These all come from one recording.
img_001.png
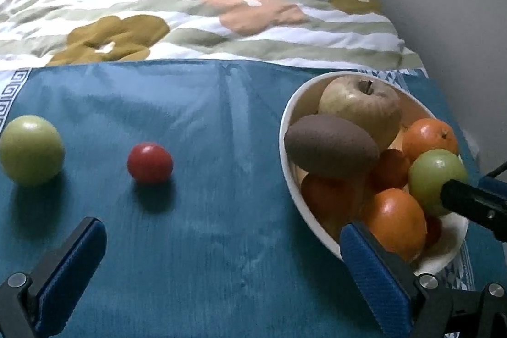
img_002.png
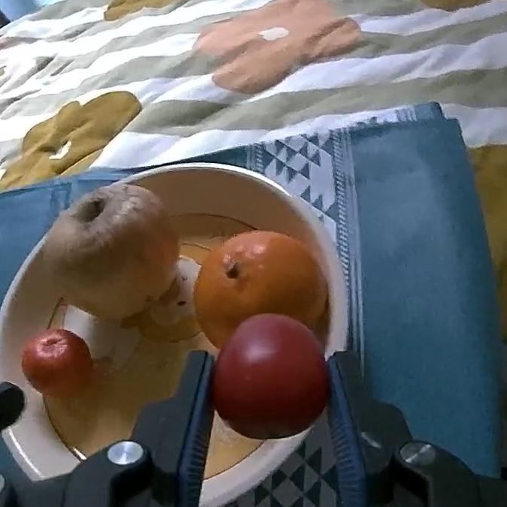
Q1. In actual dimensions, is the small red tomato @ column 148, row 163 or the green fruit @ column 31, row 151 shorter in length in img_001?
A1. The small red tomato.

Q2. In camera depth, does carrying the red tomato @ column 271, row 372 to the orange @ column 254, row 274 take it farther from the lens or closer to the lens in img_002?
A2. Farther.

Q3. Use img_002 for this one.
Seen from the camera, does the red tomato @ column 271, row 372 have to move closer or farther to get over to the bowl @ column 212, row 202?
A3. Farther.

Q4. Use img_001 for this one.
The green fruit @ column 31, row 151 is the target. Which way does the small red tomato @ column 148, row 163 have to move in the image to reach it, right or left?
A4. Left.

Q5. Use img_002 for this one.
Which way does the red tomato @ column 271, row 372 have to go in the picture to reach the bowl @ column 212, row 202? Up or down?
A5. Up.

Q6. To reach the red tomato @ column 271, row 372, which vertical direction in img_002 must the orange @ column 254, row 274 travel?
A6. Down.

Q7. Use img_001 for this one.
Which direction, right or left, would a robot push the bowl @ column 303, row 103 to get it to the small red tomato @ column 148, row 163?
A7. Left.

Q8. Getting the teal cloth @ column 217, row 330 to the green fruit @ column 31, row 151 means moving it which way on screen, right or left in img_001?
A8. Left.

